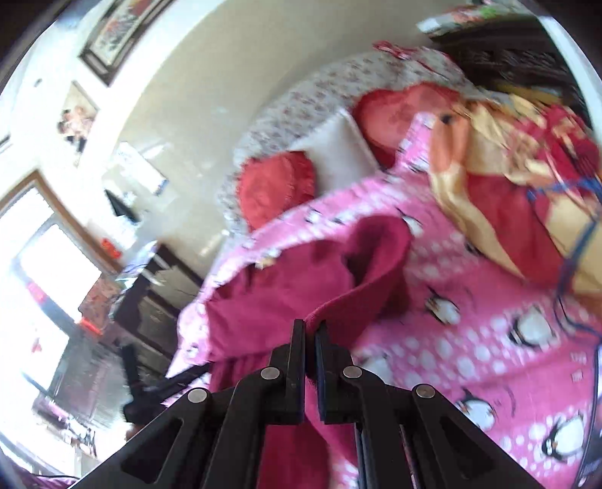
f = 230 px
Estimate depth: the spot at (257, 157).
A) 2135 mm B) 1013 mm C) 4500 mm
B

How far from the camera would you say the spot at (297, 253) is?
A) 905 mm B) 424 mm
B

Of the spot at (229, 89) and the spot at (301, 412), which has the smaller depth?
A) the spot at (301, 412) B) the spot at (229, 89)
A

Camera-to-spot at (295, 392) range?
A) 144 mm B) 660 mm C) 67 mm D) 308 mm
C

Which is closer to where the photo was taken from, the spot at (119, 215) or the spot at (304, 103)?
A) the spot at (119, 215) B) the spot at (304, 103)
B

